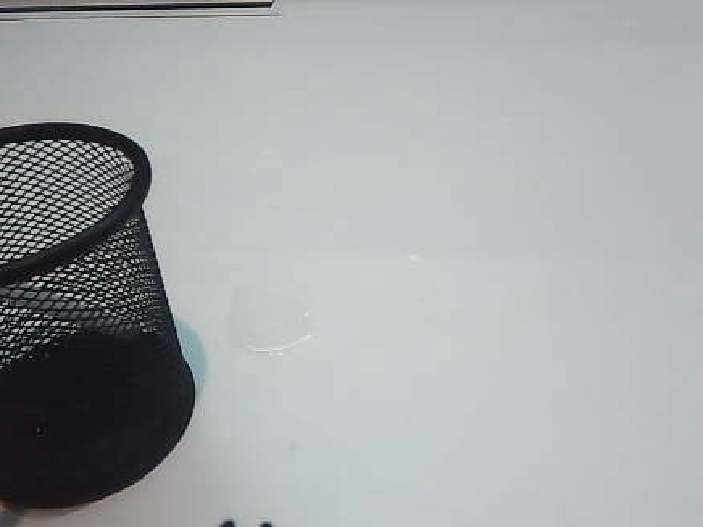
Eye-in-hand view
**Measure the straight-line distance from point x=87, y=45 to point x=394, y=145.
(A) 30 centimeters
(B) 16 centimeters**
(A)

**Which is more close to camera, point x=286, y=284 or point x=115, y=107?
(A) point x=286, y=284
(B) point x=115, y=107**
(A)

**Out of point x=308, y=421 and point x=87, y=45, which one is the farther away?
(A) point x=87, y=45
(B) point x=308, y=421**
(A)

